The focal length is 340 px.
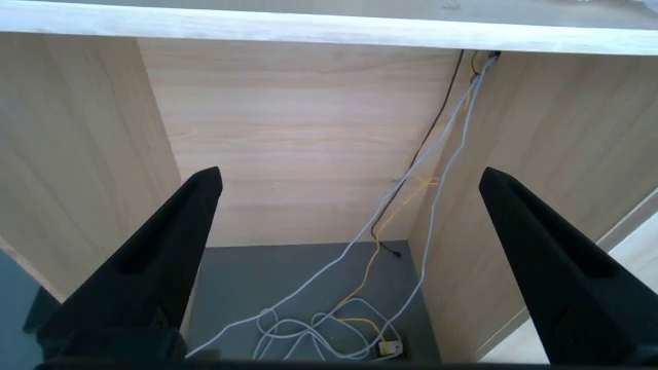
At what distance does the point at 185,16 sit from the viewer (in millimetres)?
204

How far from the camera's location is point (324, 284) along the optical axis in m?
1.159

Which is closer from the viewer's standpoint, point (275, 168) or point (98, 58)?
point (98, 58)

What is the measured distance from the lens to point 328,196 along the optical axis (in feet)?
3.567

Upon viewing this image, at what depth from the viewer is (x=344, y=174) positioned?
40.43 inches

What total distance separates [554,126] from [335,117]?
475 millimetres

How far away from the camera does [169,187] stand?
86.0cm

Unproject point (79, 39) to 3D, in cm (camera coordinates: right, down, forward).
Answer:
(-38.1, -23.7, 52.0)

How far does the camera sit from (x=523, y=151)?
2.240 feet

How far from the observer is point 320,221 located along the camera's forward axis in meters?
1.168

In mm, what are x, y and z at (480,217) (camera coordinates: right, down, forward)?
(359, 53, 829)

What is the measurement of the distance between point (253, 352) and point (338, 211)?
0.498 m

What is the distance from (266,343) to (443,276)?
56.2 cm

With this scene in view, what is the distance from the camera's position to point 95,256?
0.543 m

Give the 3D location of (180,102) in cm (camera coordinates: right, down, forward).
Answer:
(-35.0, -21.7, 80.1)

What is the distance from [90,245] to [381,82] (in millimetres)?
669

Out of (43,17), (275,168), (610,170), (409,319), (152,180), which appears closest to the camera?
(43,17)

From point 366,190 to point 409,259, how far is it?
33.5cm

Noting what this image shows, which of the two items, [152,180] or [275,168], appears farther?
[275,168]

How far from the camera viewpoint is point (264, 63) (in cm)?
76.0

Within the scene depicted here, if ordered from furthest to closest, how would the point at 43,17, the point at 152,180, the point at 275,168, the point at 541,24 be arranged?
1. the point at 275,168
2. the point at 152,180
3. the point at 541,24
4. the point at 43,17

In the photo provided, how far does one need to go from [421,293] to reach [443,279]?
0.173 metres

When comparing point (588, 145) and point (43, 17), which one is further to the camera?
point (588, 145)
